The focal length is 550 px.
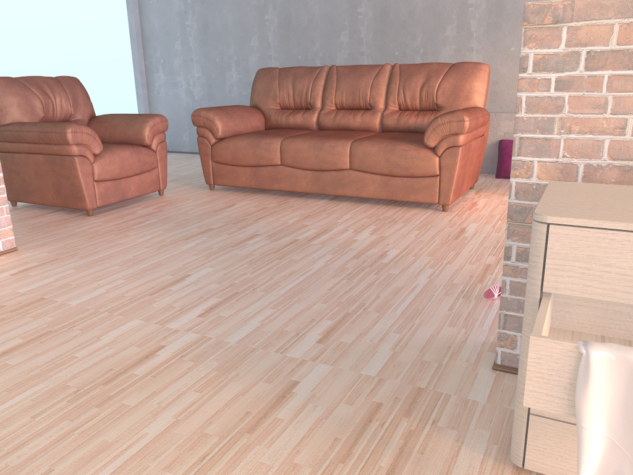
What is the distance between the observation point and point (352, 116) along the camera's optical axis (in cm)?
437

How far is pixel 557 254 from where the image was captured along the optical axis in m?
1.09

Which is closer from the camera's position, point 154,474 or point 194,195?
point 154,474

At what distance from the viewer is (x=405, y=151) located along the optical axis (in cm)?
362

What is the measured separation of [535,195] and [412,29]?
4024 millimetres

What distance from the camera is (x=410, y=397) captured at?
157cm

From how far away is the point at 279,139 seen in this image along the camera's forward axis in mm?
4082

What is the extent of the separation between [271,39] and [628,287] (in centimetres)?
532

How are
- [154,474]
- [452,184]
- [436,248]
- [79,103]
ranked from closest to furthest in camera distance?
1. [154,474]
2. [436,248]
3. [452,184]
4. [79,103]

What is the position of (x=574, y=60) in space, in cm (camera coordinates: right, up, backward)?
(65, 45, -139)

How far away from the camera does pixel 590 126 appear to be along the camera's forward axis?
4.63 ft

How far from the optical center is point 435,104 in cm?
415

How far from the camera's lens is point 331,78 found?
4.54 m

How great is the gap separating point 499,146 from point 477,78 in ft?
3.06

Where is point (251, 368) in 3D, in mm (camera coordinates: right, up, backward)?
(-205, -415, -1740)

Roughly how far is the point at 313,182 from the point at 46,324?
2.29 meters

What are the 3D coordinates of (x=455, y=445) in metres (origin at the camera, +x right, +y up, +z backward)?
(0.35, -0.52, -1.36)

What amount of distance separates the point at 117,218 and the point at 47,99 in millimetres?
1149

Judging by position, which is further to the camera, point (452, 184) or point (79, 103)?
point (79, 103)

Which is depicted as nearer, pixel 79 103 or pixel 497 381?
pixel 497 381

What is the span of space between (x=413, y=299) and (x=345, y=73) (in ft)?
9.05

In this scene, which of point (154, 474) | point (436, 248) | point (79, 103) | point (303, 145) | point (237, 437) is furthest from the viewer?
point (79, 103)

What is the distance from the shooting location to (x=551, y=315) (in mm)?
1270
